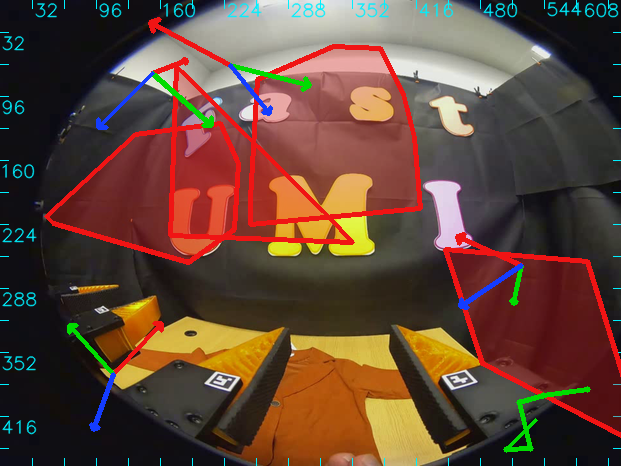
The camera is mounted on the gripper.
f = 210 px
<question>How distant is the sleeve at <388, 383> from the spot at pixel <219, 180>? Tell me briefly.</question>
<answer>About 92.4 cm.</answer>
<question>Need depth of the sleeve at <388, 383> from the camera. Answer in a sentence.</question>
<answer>I'd estimate 36.5 cm.</answer>
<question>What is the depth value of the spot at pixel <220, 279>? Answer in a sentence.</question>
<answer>It's about 72.5 cm away.</answer>
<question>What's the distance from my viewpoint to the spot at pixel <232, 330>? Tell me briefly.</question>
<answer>Roughly 73.3 cm from the viewpoint.</answer>
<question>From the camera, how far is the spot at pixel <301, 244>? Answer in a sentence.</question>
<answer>It's 72.0 cm away.</answer>
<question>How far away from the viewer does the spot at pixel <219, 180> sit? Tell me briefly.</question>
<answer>73.5 cm or so.</answer>
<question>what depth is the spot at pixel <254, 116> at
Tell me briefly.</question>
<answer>About 75.7 cm from the camera.</answer>
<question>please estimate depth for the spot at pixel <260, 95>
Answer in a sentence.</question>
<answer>I'd estimate 76.4 cm.</answer>
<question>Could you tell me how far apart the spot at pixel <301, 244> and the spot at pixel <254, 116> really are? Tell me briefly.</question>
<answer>66.1 cm</answer>
